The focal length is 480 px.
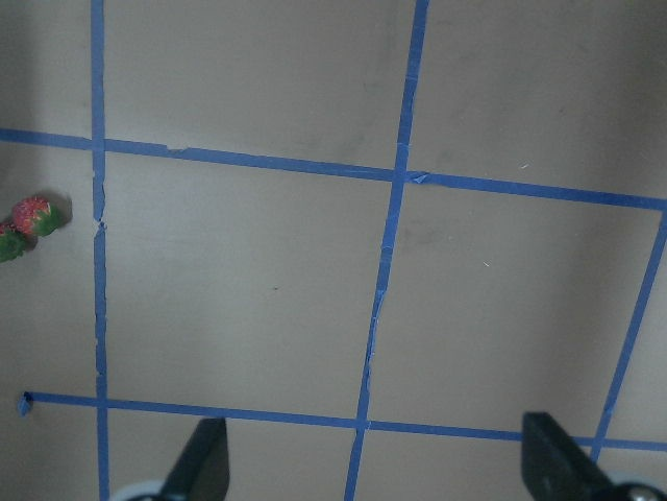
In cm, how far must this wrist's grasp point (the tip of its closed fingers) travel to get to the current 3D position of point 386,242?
26.3

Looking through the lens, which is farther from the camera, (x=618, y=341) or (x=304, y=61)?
(x=618, y=341)

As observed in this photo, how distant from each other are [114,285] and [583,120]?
1.358 feet

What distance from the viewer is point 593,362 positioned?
450mm

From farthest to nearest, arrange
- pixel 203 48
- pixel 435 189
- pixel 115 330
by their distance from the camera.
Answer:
pixel 115 330 > pixel 435 189 > pixel 203 48

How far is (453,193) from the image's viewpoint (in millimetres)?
403

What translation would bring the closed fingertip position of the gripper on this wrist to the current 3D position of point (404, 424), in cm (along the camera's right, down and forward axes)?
(5.5, 10.6, 30.2)

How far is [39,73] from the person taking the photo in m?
0.369

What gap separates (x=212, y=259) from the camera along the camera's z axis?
1.355ft

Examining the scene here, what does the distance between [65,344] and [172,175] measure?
0.606ft

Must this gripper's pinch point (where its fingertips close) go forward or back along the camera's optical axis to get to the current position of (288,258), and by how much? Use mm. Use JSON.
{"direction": "forward", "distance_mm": 254}

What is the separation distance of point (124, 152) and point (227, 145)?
83 millimetres

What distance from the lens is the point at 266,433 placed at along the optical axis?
46.1 cm

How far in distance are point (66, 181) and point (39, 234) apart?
4.8 cm

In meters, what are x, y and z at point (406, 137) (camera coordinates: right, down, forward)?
(0.058, -0.093, 0.390)

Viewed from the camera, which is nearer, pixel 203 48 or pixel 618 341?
pixel 203 48

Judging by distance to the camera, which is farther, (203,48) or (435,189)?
(435,189)

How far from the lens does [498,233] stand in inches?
16.27

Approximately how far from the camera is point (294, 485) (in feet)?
1.571

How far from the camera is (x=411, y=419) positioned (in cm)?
46.1

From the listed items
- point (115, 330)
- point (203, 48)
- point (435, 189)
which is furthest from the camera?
point (115, 330)

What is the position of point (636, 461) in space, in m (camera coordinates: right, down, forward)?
(0.301, 0.209, 0.481)

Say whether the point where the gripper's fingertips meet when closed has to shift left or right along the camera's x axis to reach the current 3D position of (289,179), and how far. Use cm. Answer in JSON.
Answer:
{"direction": "left", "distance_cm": 5.0}

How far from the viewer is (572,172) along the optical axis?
0.401 metres

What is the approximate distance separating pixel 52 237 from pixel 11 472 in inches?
9.71

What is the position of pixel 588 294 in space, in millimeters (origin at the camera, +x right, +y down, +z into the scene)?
(226, 38, 431)

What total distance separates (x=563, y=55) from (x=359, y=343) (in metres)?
0.289
